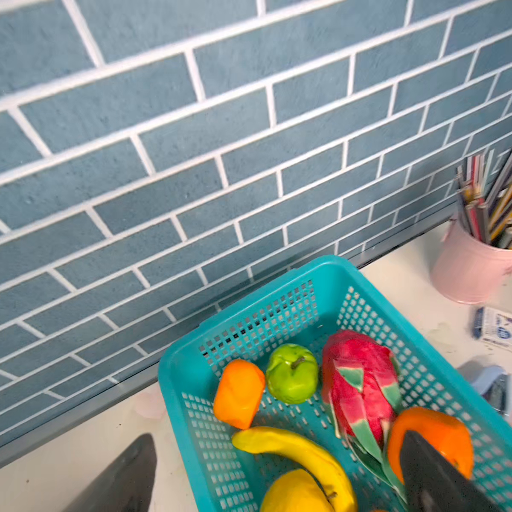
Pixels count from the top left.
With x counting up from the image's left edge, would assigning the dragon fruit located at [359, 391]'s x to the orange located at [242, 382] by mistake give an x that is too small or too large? Too large
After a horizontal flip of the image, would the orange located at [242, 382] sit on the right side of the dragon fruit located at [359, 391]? Yes
